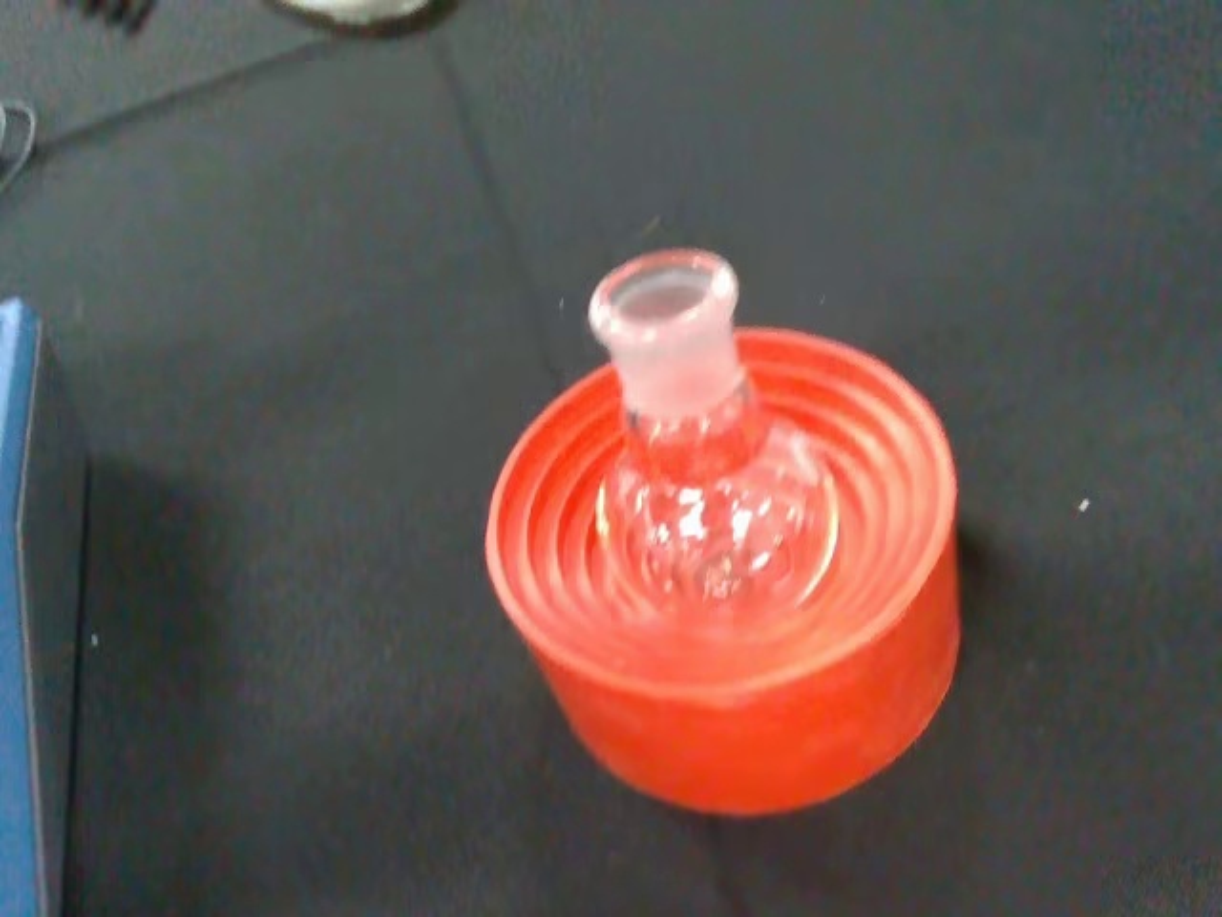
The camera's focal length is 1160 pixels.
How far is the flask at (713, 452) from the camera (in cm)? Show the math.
True size ≈ 7.3 cm
Opposite edges: (707, 253), (720, 629)
Apparent size = √((720 − 707)² + (629 − 253)²) = 376 px
Distance = focal length × true size ÷ apparent size = 1160 × 7.3 ÷ 376 = 22.5 cm
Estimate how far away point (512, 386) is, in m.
0.346
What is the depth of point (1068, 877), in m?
0.219
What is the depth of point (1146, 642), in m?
0.247
